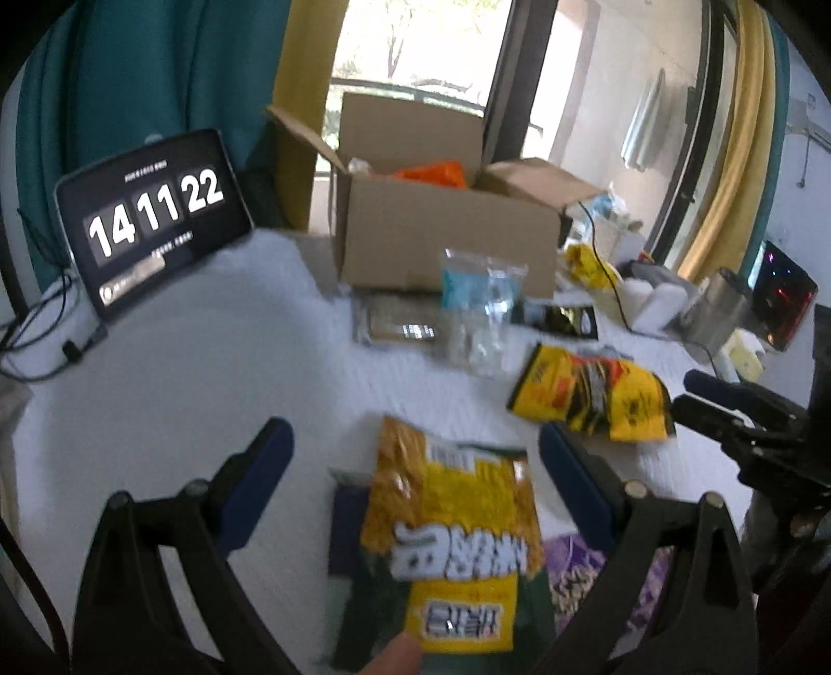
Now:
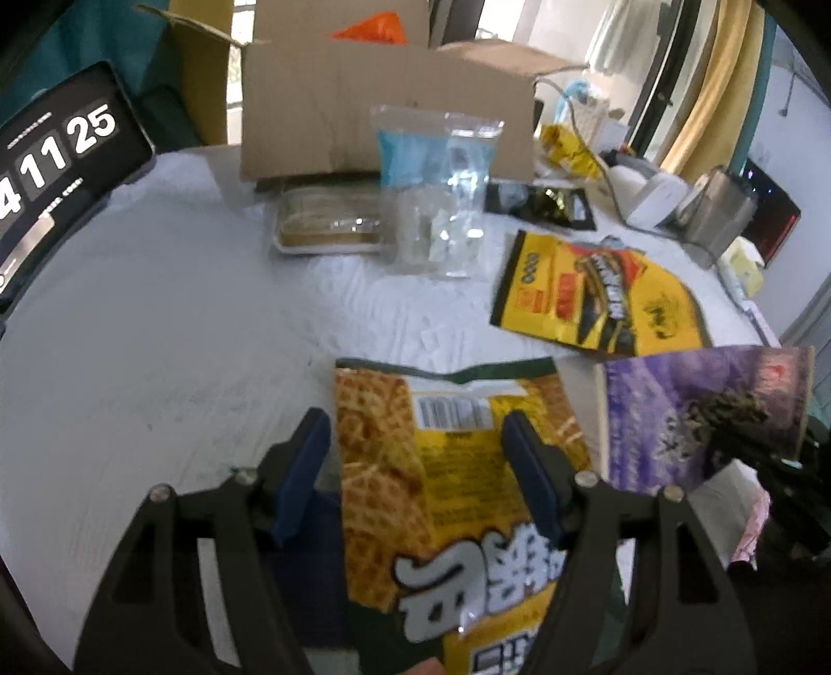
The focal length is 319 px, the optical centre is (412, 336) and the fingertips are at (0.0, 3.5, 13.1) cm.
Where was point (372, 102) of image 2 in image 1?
[440, 243]
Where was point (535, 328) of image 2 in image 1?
[536, 414]
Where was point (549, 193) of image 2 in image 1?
[562, 311]
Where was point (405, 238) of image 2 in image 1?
[453, 345]
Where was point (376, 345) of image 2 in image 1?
[429, 412]
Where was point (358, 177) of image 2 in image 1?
[424, 295]
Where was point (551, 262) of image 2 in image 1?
[555, 369]
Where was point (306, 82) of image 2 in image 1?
[393, 216]
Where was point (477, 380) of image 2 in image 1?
[471, 448]
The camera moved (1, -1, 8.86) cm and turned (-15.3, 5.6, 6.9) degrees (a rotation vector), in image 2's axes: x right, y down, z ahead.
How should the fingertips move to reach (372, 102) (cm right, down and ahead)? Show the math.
Same point in image 1: (440, 243)
Lens distortion: too large to triangulate
Depth by eye: about 18.2 cm
Right of the camera: about -2.9 cm
Down from the camera: about -16.8 cm
Offset = (right, down, depth) - fingertips = (-2.9, -16.8, 18.2) - (0.0, 3.5, 13.1) = (-2.9, -20.3, 5.1) cm
Between the fingers? no
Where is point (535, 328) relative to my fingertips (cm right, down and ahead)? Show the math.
Same point in image 1: (536, 414)
Lens distortion: too large to triangulate
Depth by eye: about 17.8 cm
Right of the camera: about 7.2 cm
Down from the camera: about -0.4 cm
Offset = (right, down, depth) - fingertips = (7.2, -0.4, 17.8) - (0.0, 3.5, 13.1) = (7.2, -3.9, 4.7) cm
Between the fingers? no
